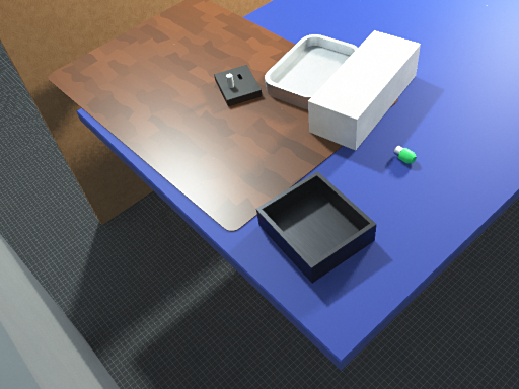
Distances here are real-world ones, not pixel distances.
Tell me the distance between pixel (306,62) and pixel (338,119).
23.6 cm.
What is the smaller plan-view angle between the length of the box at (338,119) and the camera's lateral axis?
54°.
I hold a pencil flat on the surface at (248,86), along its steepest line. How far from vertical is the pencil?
90°.
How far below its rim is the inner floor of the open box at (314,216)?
3.5 cm.
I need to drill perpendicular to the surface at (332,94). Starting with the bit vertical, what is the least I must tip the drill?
0°.
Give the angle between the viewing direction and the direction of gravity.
41°.
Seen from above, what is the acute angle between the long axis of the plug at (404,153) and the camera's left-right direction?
48°.
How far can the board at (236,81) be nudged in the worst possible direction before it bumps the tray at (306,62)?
1.2 cm.
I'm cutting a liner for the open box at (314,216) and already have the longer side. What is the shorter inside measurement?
10.5 cm.
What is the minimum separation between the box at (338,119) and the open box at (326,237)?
10.2 cm.
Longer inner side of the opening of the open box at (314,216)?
12.0 cm.
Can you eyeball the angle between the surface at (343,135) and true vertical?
0°.
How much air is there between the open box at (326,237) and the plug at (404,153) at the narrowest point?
13.8 cm.
